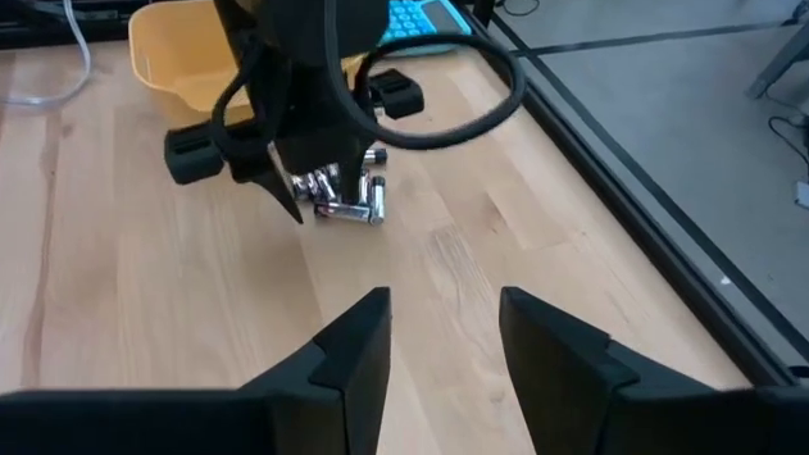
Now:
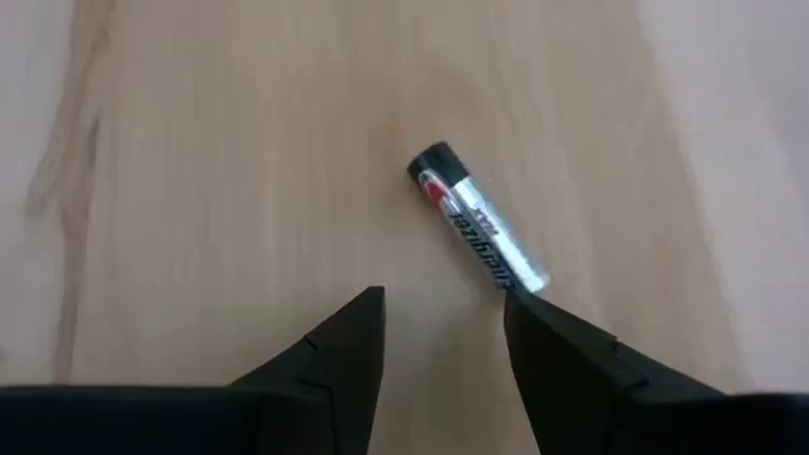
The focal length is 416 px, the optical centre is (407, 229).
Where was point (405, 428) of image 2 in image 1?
out of view
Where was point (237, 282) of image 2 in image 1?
out of view
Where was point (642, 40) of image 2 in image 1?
[306, 296]
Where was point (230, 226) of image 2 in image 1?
out of view
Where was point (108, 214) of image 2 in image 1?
out of view
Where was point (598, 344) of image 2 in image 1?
on the gripper
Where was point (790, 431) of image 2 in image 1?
on the gripper
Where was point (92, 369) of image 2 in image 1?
out of view
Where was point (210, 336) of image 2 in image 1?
out of view
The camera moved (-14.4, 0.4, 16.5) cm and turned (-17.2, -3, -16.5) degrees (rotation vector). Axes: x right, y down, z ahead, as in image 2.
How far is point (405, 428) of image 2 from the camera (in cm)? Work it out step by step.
Match in image 1: out of view, so can't triangulate
Depth ≈ 10.0 cm
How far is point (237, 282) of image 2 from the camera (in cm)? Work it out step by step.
Match in image 1: out of view, so can't triangulate
Depth ≈ 10.1 cm
